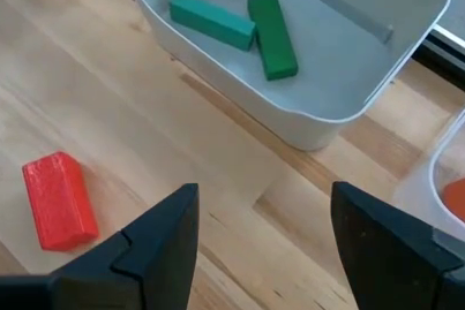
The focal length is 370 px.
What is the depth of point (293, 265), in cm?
26.0
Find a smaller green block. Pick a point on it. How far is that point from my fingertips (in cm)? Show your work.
Where the fingertips would meet: at (271, 196), depth: about 10.9 cm
Smaller green block: at (195, 13), depth: about 30.2 cm
Forward = object depth - fingertip depth = 30.2 - 10.9 = 19.3 cm
Right of the fingertips: about -4.3 cm
Down from the fingertips: about -11.6 cm
Distance = sqrt(forward^2 + right^2 + down^2) = sqrt(19.3^2 + (-4.3)^2 + (-11.6)^2) = 22.9 cm
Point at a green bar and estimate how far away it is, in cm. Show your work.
Location: (264, 6)
Edge pixels: (258, 39), (287, 32)
Apparent size = sqrt((287 - 258)^2 + (39 - 32)^2) = 30 px
True size: about 2.5 cm
Distance from the camera = focal length * true size / apparent size = 370 * 2.5 / 30 = 30.8 cm
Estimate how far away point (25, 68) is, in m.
0.317
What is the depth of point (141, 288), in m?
0.059
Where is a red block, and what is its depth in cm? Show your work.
Location: (67, 228)
Edge pixels: (46, 156), (72, 247)
Apparent size = sqrt((72 - 46)^2 + (247 - 156)^2) = 95 px
True size: about 6.4 cm
Distance from the camera = focal length * true size / apparent size = 370 * 6.4 / 95 = 24.9 cm
